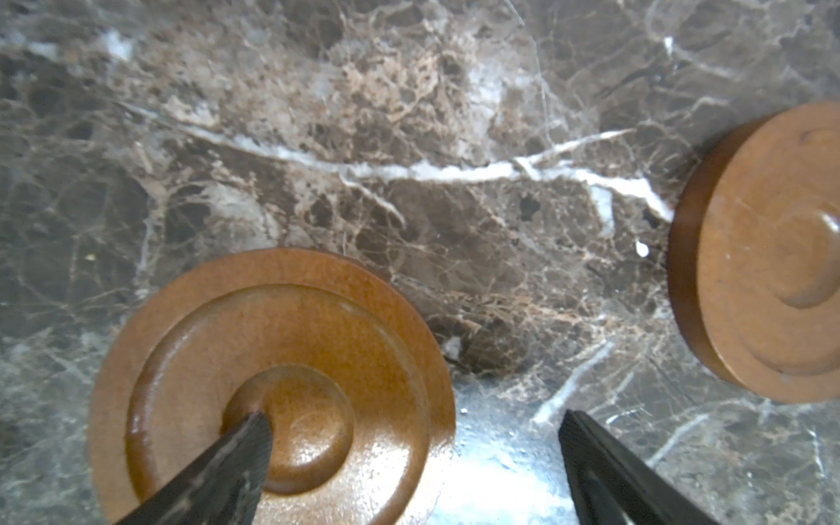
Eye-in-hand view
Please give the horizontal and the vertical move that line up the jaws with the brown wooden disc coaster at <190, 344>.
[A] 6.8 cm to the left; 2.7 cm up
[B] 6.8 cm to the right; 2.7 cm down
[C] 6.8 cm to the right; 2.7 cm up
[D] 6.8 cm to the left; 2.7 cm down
A

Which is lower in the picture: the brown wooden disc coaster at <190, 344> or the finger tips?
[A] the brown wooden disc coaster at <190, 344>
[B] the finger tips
B

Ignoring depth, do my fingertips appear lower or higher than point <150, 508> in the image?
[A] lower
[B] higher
B

